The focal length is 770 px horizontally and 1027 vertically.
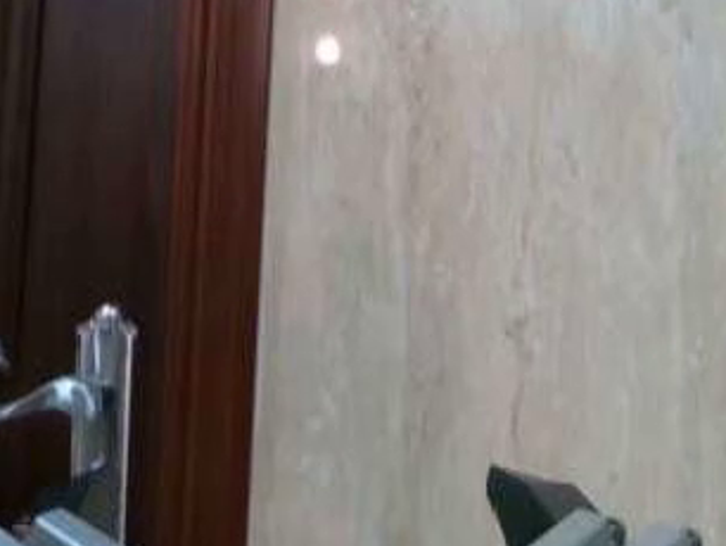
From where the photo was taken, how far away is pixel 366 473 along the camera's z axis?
454mm

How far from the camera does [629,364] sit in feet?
1.52

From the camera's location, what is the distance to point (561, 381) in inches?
18.18

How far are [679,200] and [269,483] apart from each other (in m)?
0.27

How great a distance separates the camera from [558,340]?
1.518ft

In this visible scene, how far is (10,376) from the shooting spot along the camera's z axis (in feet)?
1.76

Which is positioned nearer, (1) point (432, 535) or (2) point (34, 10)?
(1) point (432, 535)

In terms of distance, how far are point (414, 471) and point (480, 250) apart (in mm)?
105

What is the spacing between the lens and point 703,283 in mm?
468

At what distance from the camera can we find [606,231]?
0.47 m

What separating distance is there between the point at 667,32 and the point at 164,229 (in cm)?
31.1

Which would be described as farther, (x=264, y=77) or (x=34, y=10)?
(x=34, y=10)

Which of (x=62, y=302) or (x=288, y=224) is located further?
(x=62, y=302)

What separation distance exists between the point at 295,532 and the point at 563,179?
22.2cm

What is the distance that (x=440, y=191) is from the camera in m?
0.46

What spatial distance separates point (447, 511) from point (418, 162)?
0.15 meters

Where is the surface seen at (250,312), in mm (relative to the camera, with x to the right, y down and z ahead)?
(-65, 16, 427)

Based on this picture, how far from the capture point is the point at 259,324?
0.45 meters

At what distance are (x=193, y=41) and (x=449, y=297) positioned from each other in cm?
19.0

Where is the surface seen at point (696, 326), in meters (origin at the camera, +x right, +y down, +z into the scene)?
(0.190, 0.022, 0.467)

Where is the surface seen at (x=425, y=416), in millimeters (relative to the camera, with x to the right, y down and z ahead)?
(35, 63, 457)
